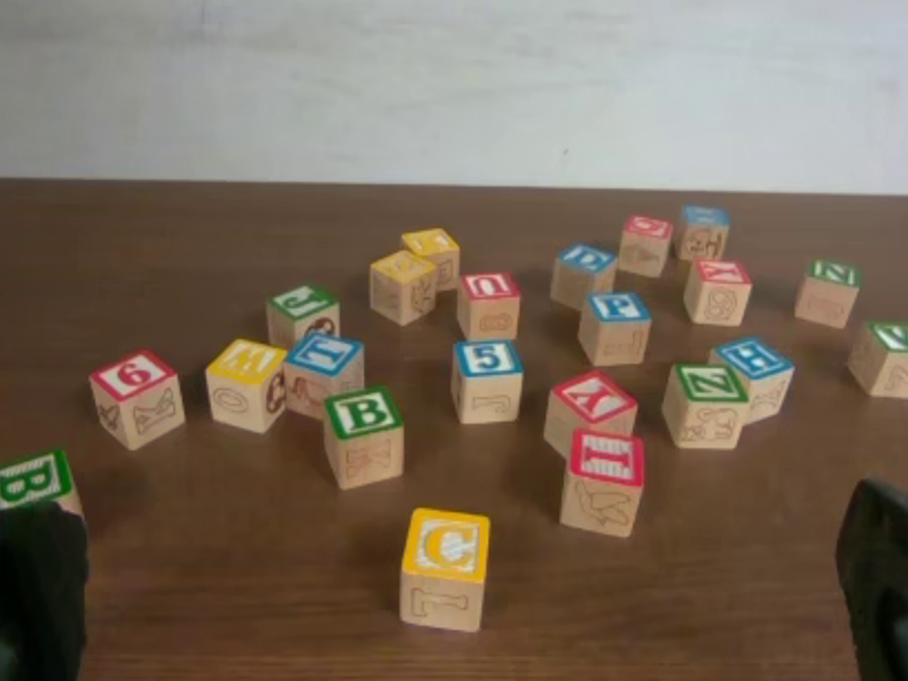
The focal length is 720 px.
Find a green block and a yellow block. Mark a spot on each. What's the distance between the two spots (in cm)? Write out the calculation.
Green block: at (362, 411), depth ≈ 32.5 cm
Yellow block: at (447, 544), depth ≈ 26.5 cm
Difference in the image plane ≈ 5.4 cm
Depth difference = 32.5 - 26.5 = 6.0 cm
Total distance = sqrt(difference in the image plane^2 + depth difference^2) = sqrt(5.4^2 + 6.0^2) = 8.1 cm
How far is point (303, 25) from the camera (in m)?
0.558
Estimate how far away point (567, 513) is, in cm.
30.8
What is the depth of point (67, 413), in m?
0.361
